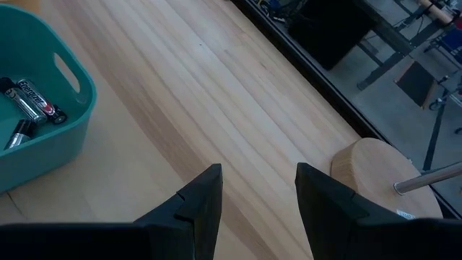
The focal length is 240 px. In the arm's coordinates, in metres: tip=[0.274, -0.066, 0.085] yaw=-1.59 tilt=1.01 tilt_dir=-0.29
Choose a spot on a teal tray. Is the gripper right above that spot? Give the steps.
Teal tray: at (32, 45)
Spot straight below the gripper: (194, 223)
Offset right in the picture ≈ -0.139 m
Offset up in the picture ≈ 0.097 m
Picture right, in the arm's axes = (cos(yaw), sin(yaw)) = (cos(-1.59), sin(-1.59)) = (-0.019, -1.000)
Picture up, in the arm's axes = (-sin(yaw), cos(yaw)) = (1.000, -0.019)
Move = offset right × picture right + offset up × picture up = -0.139 × (-0.019, -1.000) + 0.097 × (1.000, -0.019) = (0.100, 0.137) m
New position = tip + move = (0.274, -0.066) + (0.100, 0.137) = (0.374, 0.071) m
Length of the move = √(0.100² + 0.137²) = 0.170 m
Lined up (within 0.02 m)? 0.170 ≥ 0.02, so no
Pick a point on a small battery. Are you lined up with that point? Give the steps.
Small battery: at (55, 114)
Spot straight below the gripper: (194, 223)
Offset right in the picture ≈ -0.119 m
Offset up in the picture ≈ 0.066 m
Picture right, in the arm's axes = (cos(yaw), sin(yaw)) = (cos(-1.59), sin(-1.59)) = (-0.019, -1.000)
Picture up, in the arm's axes = (-sin(yaw), cos(yaw)) = (1.000, -0.019)
Move = offset right × picture right + offset up × picture up = -0.119 × (-0.019, -1.000) + 0.066 × (1.000, -0.019) = (0.068, 0.118) m
New position = tip + move = (0.274, -0.066) + (0.068, 0.118) = (0.342, 0.052) m
Length of the move = √(0.068² + 0.118²) = 0.136 m
Lined up (within 0.02 m)? 0.136 ≥ 0.02, so no
